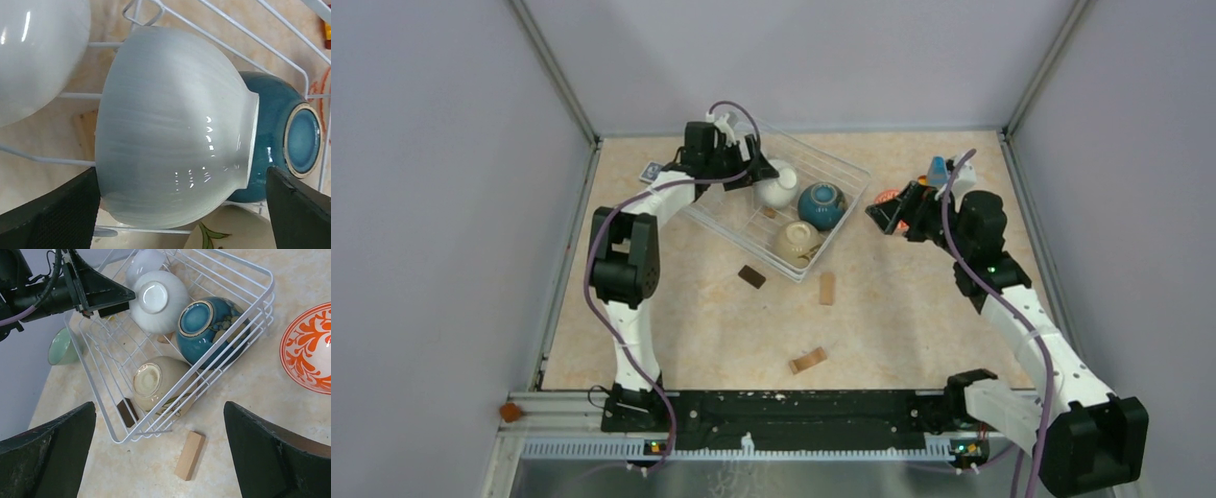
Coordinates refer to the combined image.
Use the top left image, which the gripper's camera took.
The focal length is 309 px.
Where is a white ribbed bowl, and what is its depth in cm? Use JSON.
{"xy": [176, 150], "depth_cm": 12.6}
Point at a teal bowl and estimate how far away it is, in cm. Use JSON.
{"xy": [290, 135], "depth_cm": 23.5}
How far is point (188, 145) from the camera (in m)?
0.127
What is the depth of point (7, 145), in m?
0.197
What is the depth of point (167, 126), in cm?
12.5
